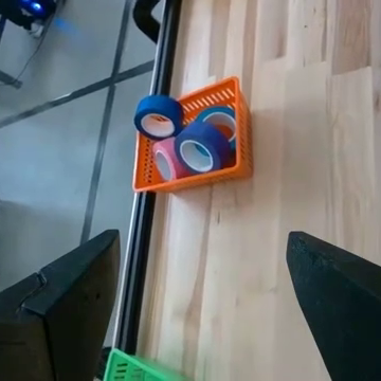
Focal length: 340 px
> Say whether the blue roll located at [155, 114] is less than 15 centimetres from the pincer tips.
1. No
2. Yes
1.
